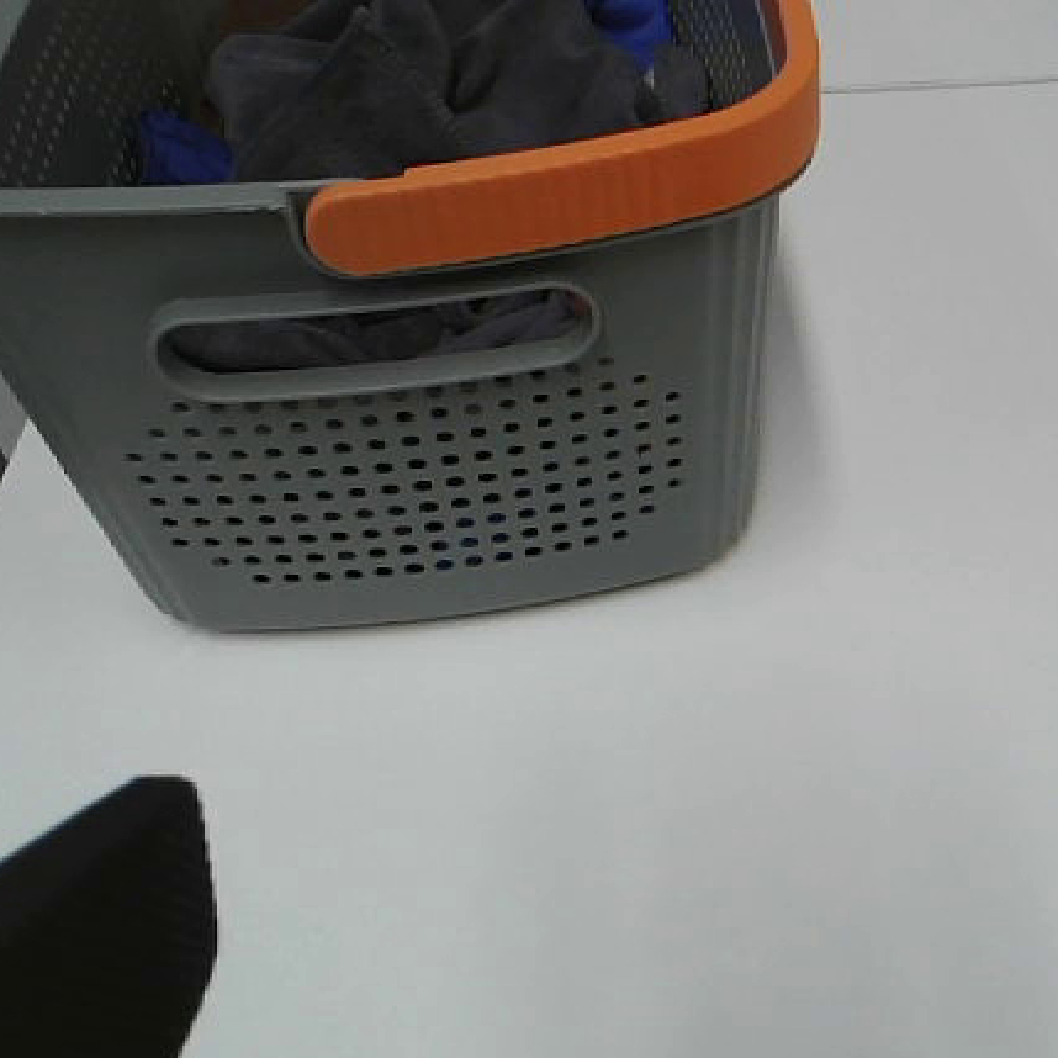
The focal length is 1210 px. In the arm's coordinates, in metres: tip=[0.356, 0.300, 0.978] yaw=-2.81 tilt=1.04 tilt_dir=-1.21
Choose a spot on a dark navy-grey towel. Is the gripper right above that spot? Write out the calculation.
Dark navy-grey towel: at (410, 85)
Spot straight below the gripper: below the picture
Offset right in the picture ≈ -0.109 m
Offset up in the picture ≈ 0.375 m
Picture right, in the arm's axes = (cos(yaw), sin(yaw)) = (cos(-2.81), sin(-2.81)) = (-0.946, -0.326)
Picture up, in the arm's axes = (-sin(yaw), cos(yaw)) = (0.326, -0.946)
Move = offset right × picture right + offset up × picture up = -0.109 × (-0.946, -0.326) + 0.375 × (0.326, -0.946) = (0.225, -0.319) m
New position = tip + move = (0.356, 0.300) + (0.225, -0.319) = (0.581, -0.019) m
Distance to move = √(0.225² + (-0.319)²) = 0.390 m
Lined up (within 0.02 m)? 0.390 ≥ 0.02, so no
